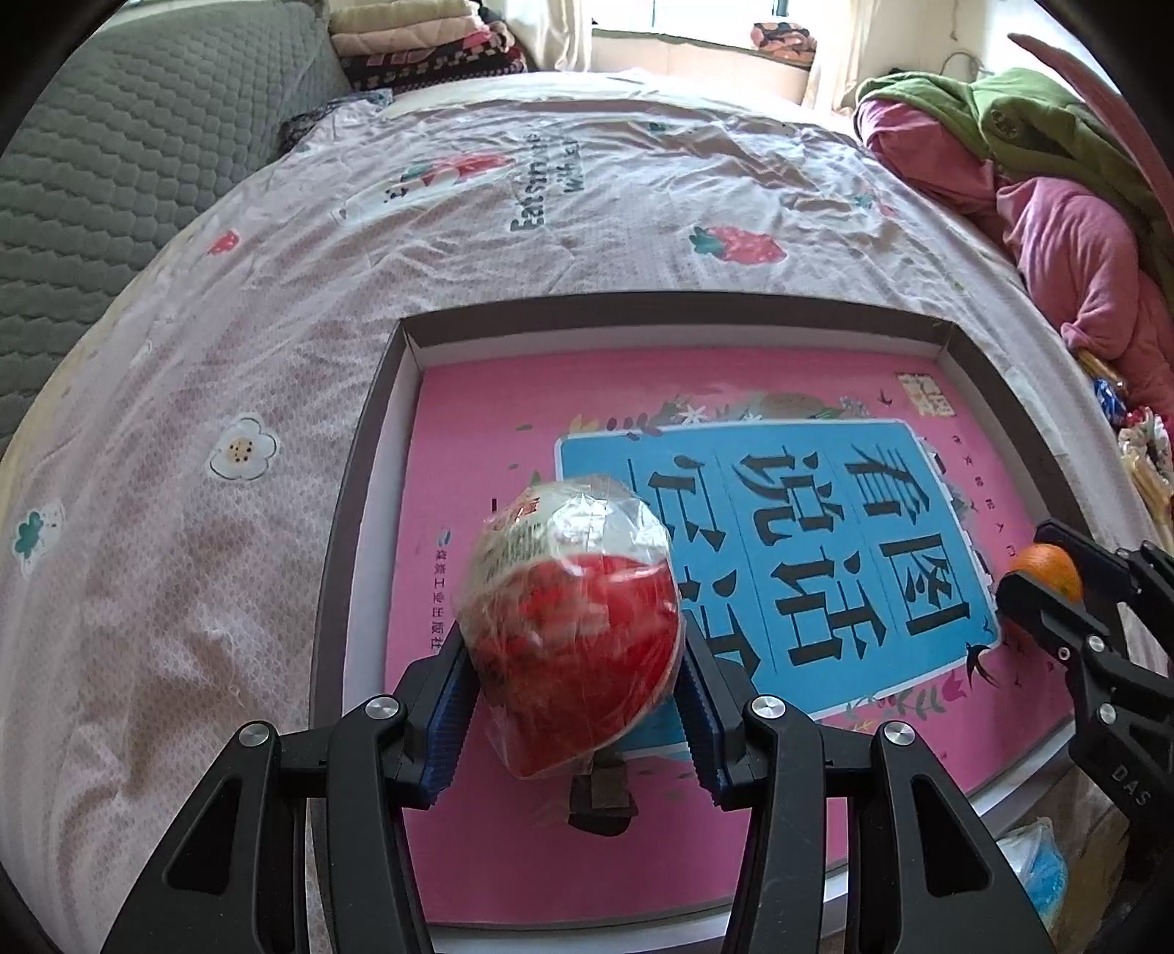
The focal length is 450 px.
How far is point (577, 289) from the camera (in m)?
0.230
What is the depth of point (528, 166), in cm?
32.4
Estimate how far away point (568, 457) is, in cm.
16.7
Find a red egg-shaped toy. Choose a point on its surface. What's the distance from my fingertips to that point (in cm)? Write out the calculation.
Where the fingertips would meet: at (579, 621), depth ≈ 13.1 cm
Red egg-shaped toy: at (569, 610), depth ≈ 8.2 cm
Ahead = object depth − fingertip depth = 8.2 − 13.1 = -4.9 cm
Right of the fingertips ≈ -0.2 cm
Down from the fingertips ≈ -1.5 cm
Straight-line distance = √(ahead² + right² + down²) = √((-4.9)² + (-0.2)² + (-1.5)²) = 5.1 cm
